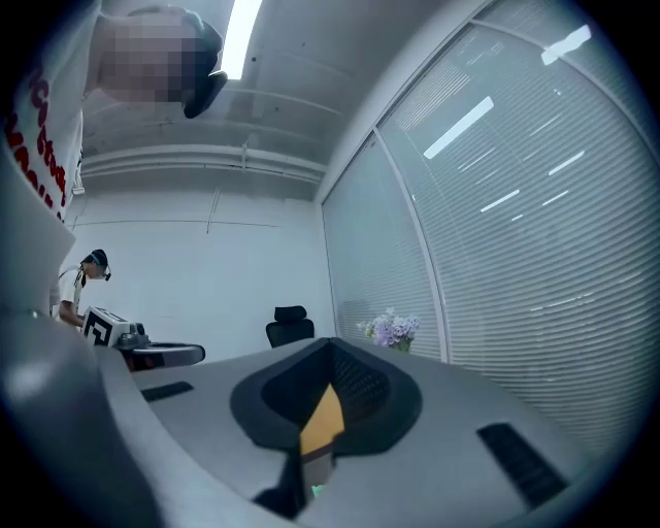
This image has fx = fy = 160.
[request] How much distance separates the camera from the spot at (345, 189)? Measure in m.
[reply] 1.279
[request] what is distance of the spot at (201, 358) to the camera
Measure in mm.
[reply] 170
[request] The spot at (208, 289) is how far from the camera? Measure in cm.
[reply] 123.7
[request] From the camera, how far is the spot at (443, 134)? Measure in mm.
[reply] 496
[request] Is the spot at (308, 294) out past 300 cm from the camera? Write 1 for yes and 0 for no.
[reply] 0
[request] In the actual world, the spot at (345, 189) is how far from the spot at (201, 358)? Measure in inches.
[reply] 54.9
